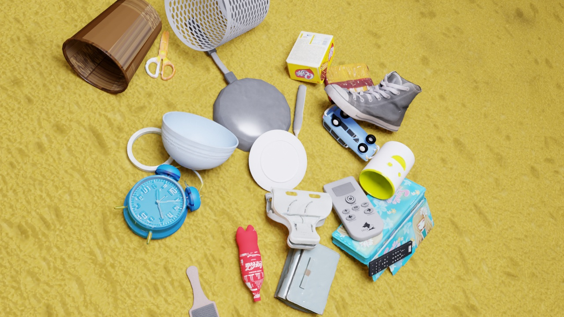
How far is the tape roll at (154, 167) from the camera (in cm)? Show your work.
Edges: (138, 130), (154, 171)
Physical size across the line of sight: about 8.9 cm
Size in pixels = sqrt((154 - 138)^2 + (171 - 130)^2) = 44 px
Focal length: about 400 px
Depth = focal length * physical size / size in pixels = 400 * 8.9 / 44 = 80.9 cm
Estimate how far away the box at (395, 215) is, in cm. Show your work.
Edges: (424, 187), (357, 260)
Physical size across the line of sight: about 21.3 cm
Size in pixels = sqrt((424 - 357)^2 + (260 - 187)^2) = 99 px
Depth = focal length * physical size / size in pixels = 400 * 21.3 / 99 = 86.1 cm
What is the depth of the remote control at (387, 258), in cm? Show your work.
Edges: (368, 270), (412, 245)
Physical size across the line of sight: about 10.4 cm
Size in pixels = sqrt((412 - 368)^2 + (270 - 245)^2) = 51 px
Depth = focal length * physical size / size in pixels = 400 * 10.4 / 51 = 81.6 cm
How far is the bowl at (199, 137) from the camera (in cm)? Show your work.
Edges: (162, 118), (237, 146)
Physical size across the line of sight: about 15.7 cm
Size in pixels = sqrt((237 - 162)^2 + (146 - 118)^2) = 80 px
Depth = focal length * physical size / size in pixels = 400 * 15.7 / 80 = 78.5 cm
